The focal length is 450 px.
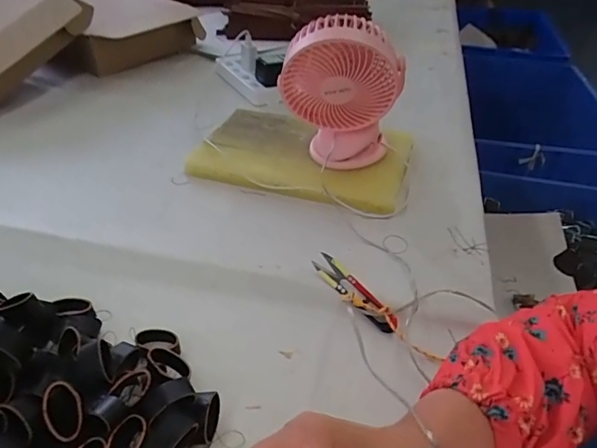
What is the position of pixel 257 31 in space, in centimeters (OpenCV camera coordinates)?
(-9.6, -44.7, 104.3)

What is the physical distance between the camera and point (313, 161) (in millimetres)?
609

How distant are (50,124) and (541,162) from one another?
126.6 centimetres

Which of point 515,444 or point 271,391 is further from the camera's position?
point 271,391

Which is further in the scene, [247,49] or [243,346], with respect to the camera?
[247,49]

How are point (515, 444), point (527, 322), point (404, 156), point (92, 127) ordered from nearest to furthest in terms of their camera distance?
point (515, 444)
point (527, 322)
point (404, 156)
point (92, 127)

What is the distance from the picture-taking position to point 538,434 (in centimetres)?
29.2

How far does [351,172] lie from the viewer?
595mm

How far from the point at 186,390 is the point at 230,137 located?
0.395 metres

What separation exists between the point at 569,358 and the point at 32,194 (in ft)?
2.297

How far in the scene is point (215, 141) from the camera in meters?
0.625

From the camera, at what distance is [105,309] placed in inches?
17.06

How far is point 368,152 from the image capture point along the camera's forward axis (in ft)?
1.983

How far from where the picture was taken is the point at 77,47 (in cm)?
81.1

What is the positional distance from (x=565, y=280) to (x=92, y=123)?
115.4 centimetres

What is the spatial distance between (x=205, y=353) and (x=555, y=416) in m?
0.275

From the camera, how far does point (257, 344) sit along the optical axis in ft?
1.361

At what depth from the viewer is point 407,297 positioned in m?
0.448

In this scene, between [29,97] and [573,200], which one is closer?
[29,97]

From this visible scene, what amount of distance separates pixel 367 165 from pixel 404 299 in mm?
224

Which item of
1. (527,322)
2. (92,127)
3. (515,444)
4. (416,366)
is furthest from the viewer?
(92,127)

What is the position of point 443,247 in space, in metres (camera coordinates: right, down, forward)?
(0.166, 0.027, 0.513)

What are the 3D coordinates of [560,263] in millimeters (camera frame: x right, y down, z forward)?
(683, 104, 1170)
